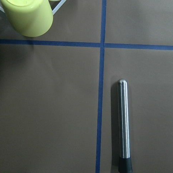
[INFO] Euclidean point (50, 15)–the muddler seen at (124, 122) (centimetres): 25.7
[INFO] the muddler seen at (124, 122) z distance from camera (centimetres): 36.4
[INFO] depth at point (33, 47) (centimetres): 37.8
[INFO] point (2, 83) camera range (centimetres): 38.5
[INFO] point (50, 15)-to-point (142, 165) depth gap (centimetres): 9.5
[INFO] depth at point (127, 157) (centimetres): 36.7
[INFO] point (95, 110) distance from lens (centimetres): 37.9
